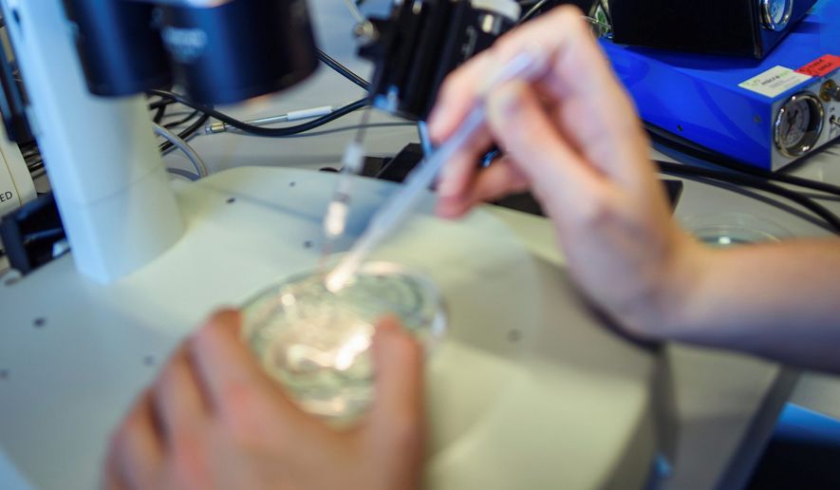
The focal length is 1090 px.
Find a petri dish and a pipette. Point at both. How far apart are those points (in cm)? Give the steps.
Petri dish: at (337, 332), depth ≈ 45.6 cm
Pipette: at (430, 170), depth ≈ 48.6 cm
Difference across the image ≈ 8.0 cm
Depth difference = 48.6 - 45.6 = 3.0 cm
Straight-line distance = √(difference across the image² + depth difference²) = √(8.0² + 3.0²) = 8.5 cm
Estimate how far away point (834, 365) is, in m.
0.46
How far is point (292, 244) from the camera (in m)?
0.52
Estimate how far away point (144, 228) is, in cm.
51.7
